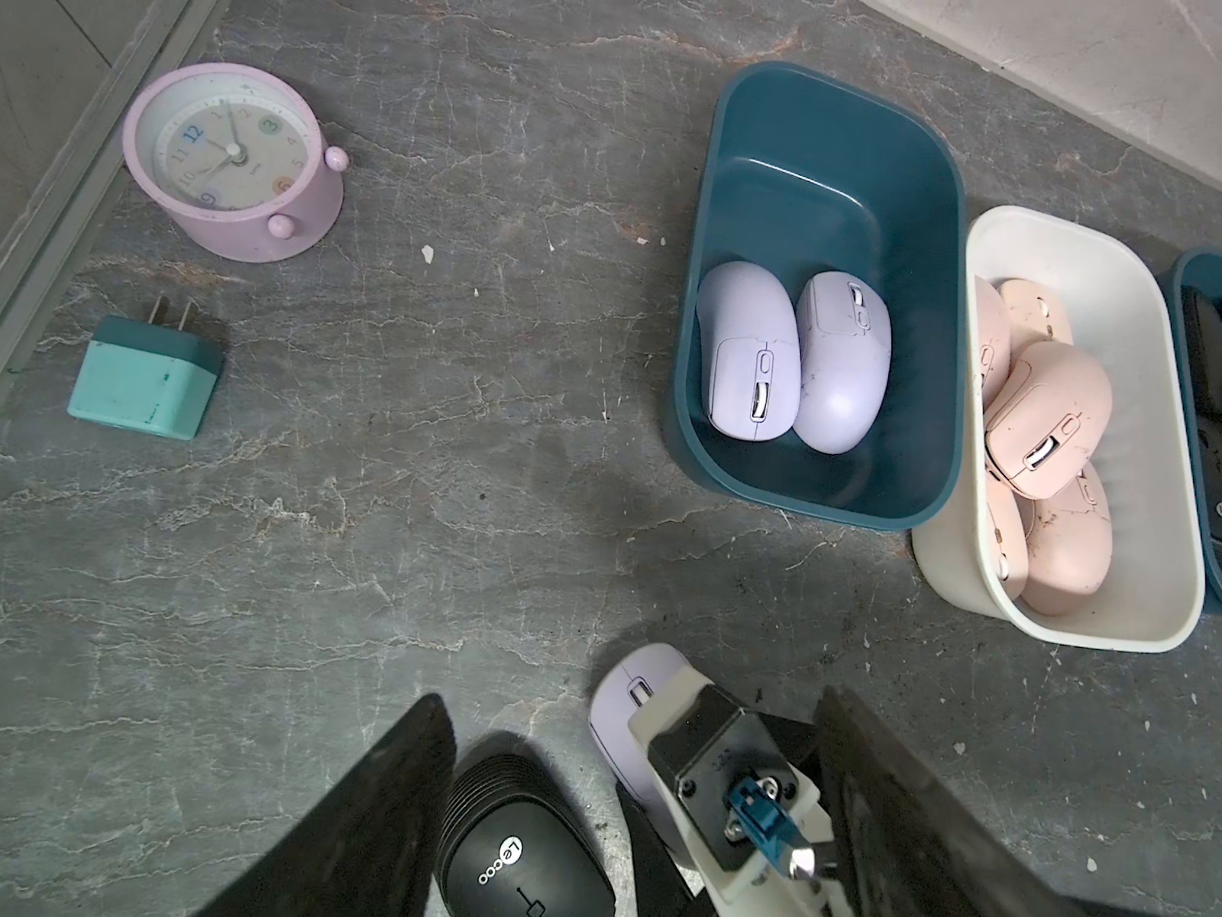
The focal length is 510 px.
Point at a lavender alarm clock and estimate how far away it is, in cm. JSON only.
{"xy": [230, 157], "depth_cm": 26.4}
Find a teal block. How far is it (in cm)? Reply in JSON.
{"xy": [148, 371], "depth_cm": 23.5}
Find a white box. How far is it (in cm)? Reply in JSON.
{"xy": [1141, 613], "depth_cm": 30.9}
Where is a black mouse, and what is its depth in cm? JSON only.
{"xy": [515, 857], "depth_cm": 22.9}
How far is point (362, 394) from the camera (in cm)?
27.7
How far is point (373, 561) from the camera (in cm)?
26.3
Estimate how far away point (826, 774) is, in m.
0.094
